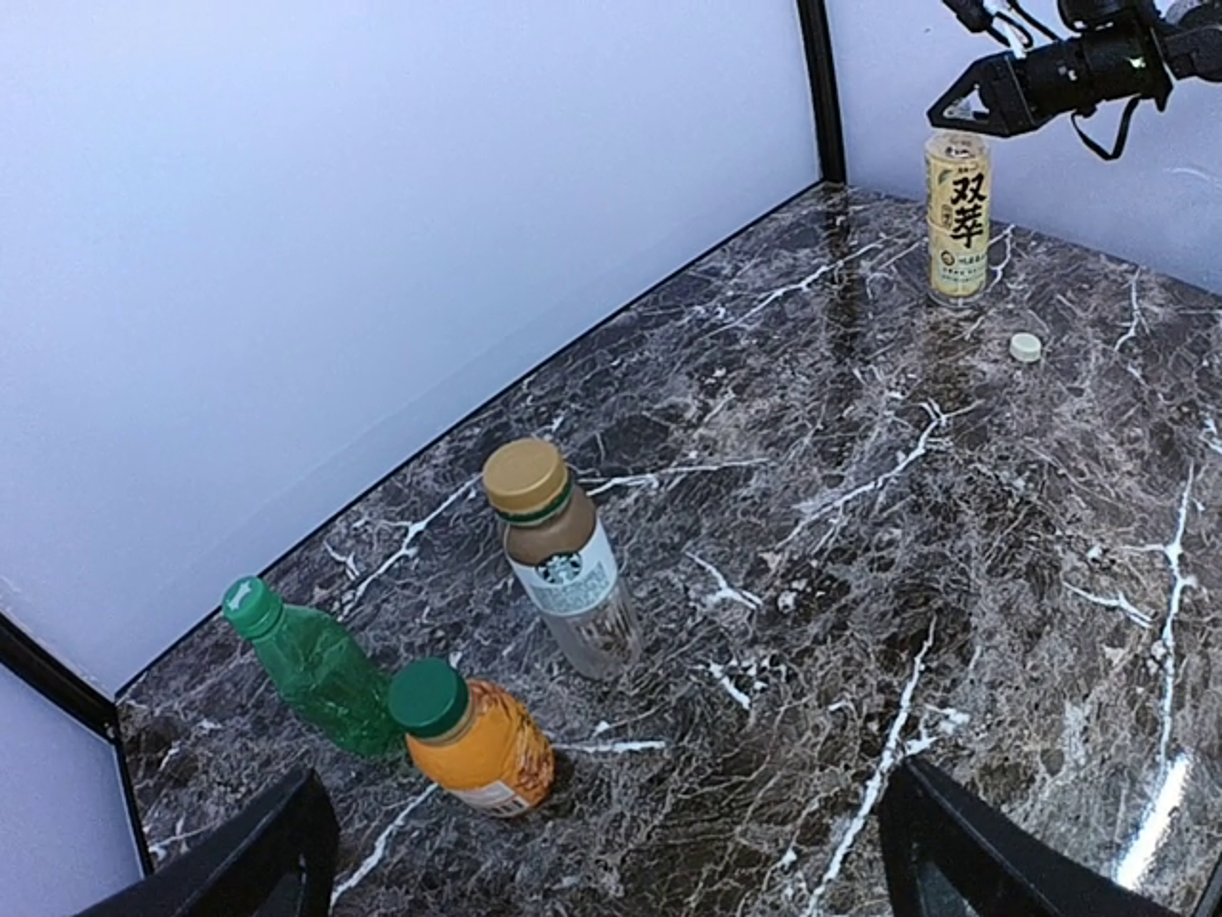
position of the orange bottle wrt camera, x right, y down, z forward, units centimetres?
(-5.8, 14.0, 30.0)
